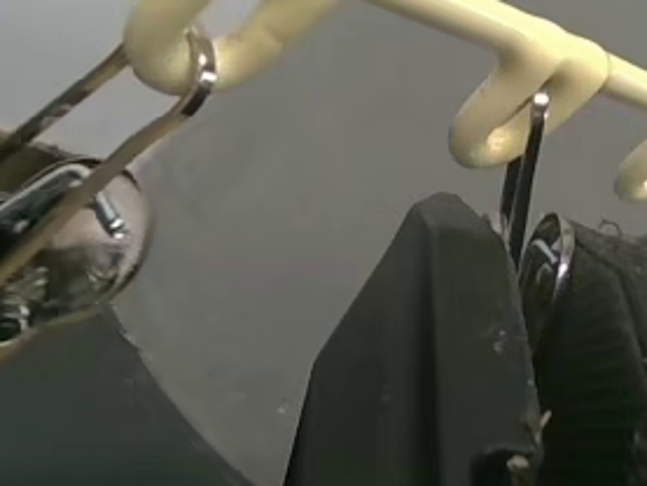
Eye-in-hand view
the spot at [461, 288] or the spot at [157, 10] nearer to camera
Answer: the spot at [461, 288]
Estimate the distance from the camera to the spot at [515, 26]. In millimetres, please.
Answer: approx. 105 millimetres
Which lies at a shorter distance from the camera: the spot at [573, 101] or the spot at [304, 484]?
Answer: the spot at [304, 484]
I wonder if the spot at [472, 117] is further away from the camera than the spot at [458, 328]. Return a boolean.
Answer: true
